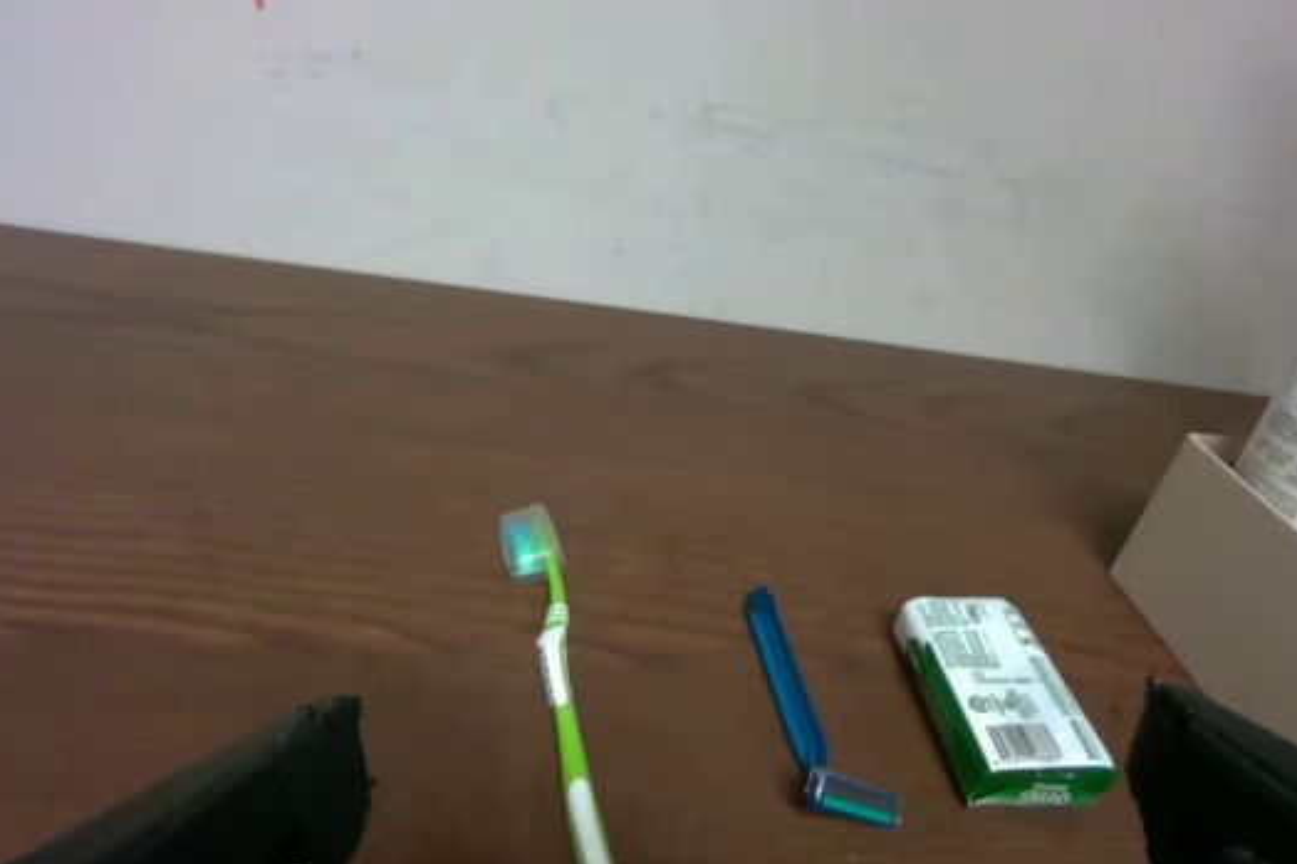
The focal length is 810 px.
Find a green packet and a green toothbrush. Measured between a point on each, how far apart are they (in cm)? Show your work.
Green packet: pixel (1016, 734), depth ≈ 29.2 cm
Green toothbrush: pixel (533, 553), depth ≈ 34.5 cm
Gap in the image plane ≈ 19.8 cm
Depth gap = 34.5 − 29.2 = 5.3 cm
Straight-line distance = √(gap in the image plane² + depth gap²) = √(19.8² + 5.3²) = 20.5 cm
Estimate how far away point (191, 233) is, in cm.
54.0
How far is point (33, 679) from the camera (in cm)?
26.0
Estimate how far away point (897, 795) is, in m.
0.280
